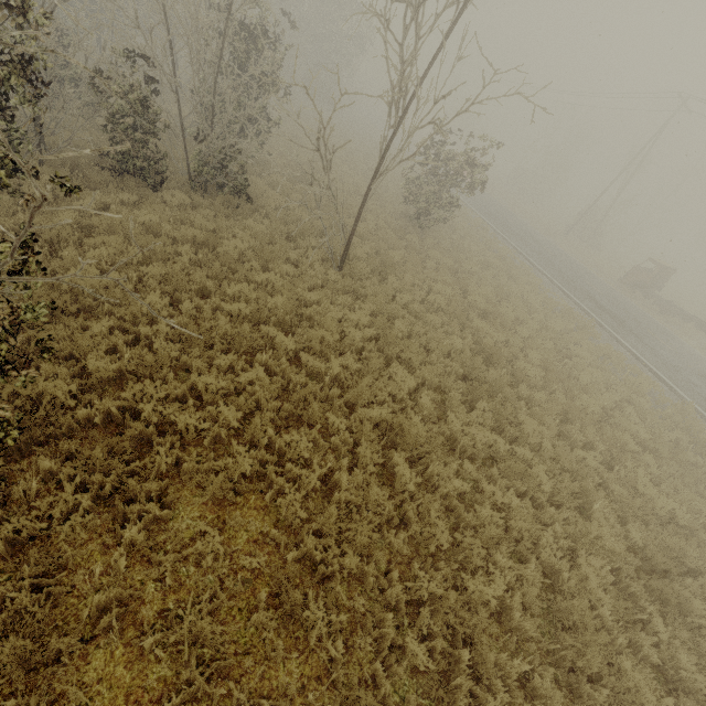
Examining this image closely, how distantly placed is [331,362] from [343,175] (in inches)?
676

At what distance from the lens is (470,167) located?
1527 centimetres

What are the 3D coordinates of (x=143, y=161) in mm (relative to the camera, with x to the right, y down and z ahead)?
(-6255, -5727, 10562)

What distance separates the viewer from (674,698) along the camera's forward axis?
5.06 metres

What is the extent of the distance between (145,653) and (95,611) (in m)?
0.67

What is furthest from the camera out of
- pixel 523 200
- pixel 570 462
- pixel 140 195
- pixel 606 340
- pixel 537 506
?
pixel 523 200

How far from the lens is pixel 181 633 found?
11.6 ft

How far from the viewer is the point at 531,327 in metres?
13.2

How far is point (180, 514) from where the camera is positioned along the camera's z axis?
4.69m

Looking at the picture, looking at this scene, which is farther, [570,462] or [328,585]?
[570,462]

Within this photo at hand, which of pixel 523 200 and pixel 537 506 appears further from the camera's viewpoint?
pixel 523 200

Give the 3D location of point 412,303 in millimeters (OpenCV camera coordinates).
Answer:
(1821, -1514, 10891)

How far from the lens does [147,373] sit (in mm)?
5738

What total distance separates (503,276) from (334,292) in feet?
32.9

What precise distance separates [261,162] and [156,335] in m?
13.7

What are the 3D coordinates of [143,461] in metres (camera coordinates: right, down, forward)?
(-2.74, 1.42, 4.62)

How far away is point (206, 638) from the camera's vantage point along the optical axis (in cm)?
366

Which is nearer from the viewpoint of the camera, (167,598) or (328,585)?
(167,598)

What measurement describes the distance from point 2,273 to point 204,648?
7.21 m

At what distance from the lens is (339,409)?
6.94m

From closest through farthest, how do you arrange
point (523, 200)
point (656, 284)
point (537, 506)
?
point (537, 506), point (656, 284), point (523, 200)

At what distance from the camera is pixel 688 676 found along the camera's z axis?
5.13 metres
